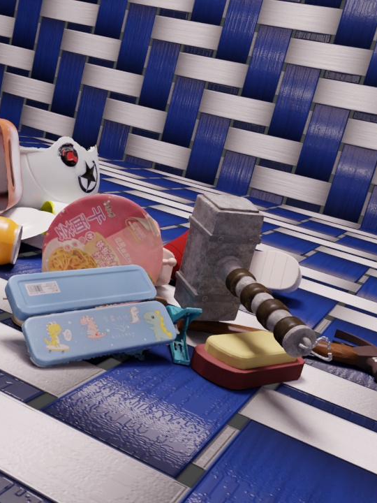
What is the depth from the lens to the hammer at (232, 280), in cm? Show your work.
Opposite edges: (198, 195), (309, 353)
True size across the view ≈ 24.9 cm
Apparent size = √((309 − 198)² + (353 − 195)²) = 193 px
Focal length ≈ 640 px
Depth = focal length × true size ÷ apparent size = 640 × 24.9 ÷ 193 = 82.6 cm
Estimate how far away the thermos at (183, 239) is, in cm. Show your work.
Opposite edges: (164, 247), (257, 208)
True size across the view ≈ 19.2 cm
Apparent size = √((257 − 164)² + (247 − 208)²) = 101 px
Depth = focal length × true size ÷ apparent size = 640 × 19.2 ÷ 101 = 121.7 cm
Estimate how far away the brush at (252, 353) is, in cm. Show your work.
Opposite edges: (192, 368), (302, 357)
True size across the view ≈ 14.7 cm
Apparent size = √((302 − 192)² + (368 − 357)²) = 111 px
Depth = focal length × true size ÷ apparent size = 640 × 14.7 ÷ 111 = 84.8 cm
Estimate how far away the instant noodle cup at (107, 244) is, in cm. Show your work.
Opposite edges: (44, 240), (173, 263)
True size across the view ≈ 20.0 cm
Apparent size = √((173 − 44)² + (263 − 240)²) = 131 px
Depth = focal length × true size ÷ apparent size = 640 × 20.0 ÷ 131 = 97.7 cm
